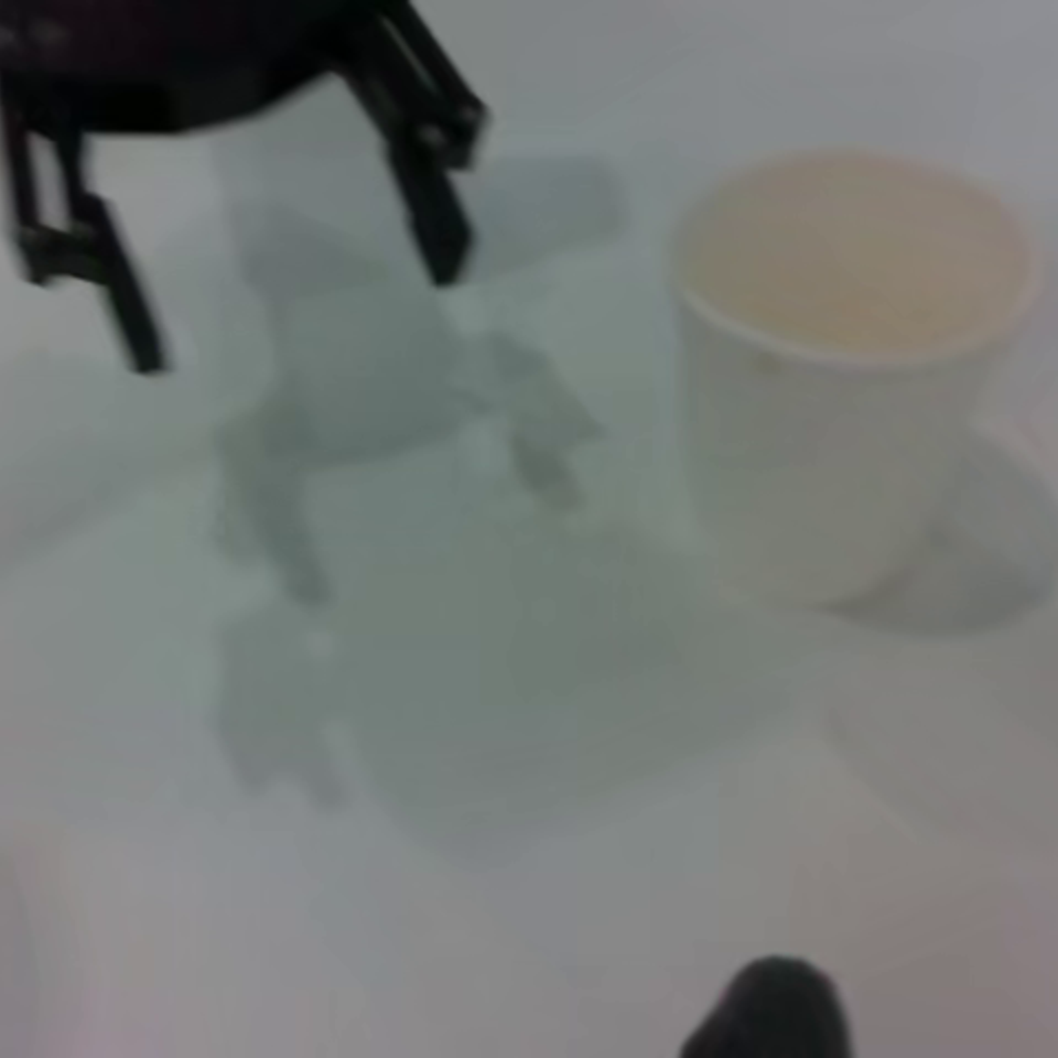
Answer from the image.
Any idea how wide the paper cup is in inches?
around 2.6 in
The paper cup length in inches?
around 4.1 in
